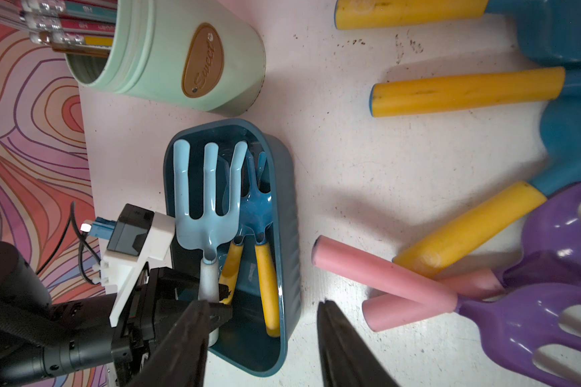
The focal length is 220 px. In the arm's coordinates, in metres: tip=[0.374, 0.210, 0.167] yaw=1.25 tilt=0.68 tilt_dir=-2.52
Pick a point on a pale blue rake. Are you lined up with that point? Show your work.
Pale blue rake: at (209, 195)
Going straight down, the gripper lands at: (342, 242)
Gap right in the image ≈ -0.135 m
Gap up in the image ≈ 0.029 m
Image right, in the arm's axes = (cos(yaw), sin(yaw)) = (cos(1.25), sin(1.25)) = (0.315, 0.949)
Image up, in the arm's axes = (-sin(yaw), cos(yaw)) = (-0.949, 0.315)
Move = gap right * image right + gap up * image up = -0.135 * (0.315, 0.949) + 0.029 * (-0.949, 0.315) = (-0.070, -0.119) m
Goal = tip + move = (0.374, 0.210) + (-0.070, -0.119) = (0.304, 0.091) m
Distance to move = sqrt((-0.070)^2 + (-0.119)^2) = 0.138 m
Lined up (within 0.02 m)? 0.138 >= 0.02, so no
